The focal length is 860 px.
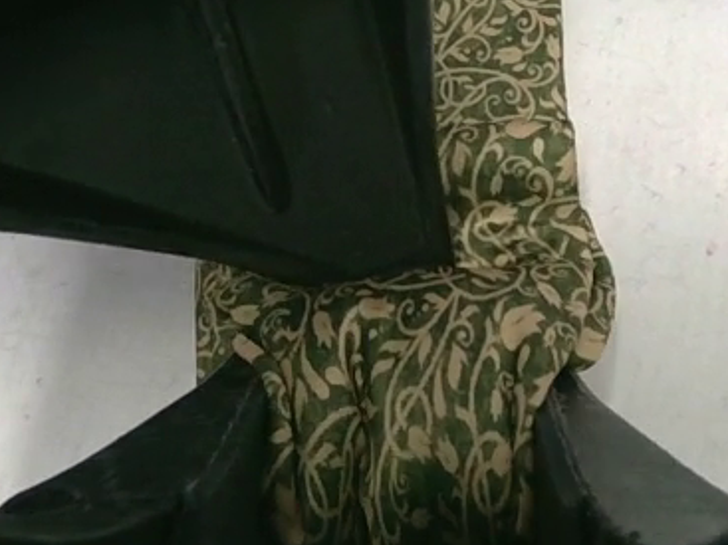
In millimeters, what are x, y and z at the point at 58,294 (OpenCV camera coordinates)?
(-60, 4, 176)

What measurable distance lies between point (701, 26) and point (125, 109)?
0.441ft

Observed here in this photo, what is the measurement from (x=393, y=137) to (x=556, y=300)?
3.7 cm

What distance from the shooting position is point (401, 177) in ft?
0.375

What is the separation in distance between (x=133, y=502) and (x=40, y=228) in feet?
0.122

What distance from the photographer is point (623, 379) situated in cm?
15.5

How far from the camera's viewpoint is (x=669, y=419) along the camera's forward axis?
152 millimetres

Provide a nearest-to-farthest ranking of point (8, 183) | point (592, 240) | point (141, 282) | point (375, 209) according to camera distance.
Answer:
point (8, 183) < point (375, 209) < point (592, 240) < point (141, 282)

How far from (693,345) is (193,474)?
0.108m

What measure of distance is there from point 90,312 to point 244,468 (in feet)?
0.323

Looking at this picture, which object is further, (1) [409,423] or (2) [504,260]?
(2) [504,260]

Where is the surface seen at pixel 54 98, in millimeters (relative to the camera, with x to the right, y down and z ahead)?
(-32, -18, 92)

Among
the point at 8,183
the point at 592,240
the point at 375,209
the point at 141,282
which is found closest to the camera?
the point at 8,183

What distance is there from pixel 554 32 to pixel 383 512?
0.372 feet

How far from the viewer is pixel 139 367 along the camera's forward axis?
16.8 cm

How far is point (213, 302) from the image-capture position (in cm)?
13.7

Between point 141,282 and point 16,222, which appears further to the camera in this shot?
point 141,282

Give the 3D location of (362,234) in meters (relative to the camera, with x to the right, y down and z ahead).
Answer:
(0.000, -0.005, 0.118)

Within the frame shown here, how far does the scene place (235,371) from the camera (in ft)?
0.393

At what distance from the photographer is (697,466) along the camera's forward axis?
148 mm

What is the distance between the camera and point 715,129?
0.170 meters

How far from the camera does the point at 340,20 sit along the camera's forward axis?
97 millimetres

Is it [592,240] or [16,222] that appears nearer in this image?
[16,222]
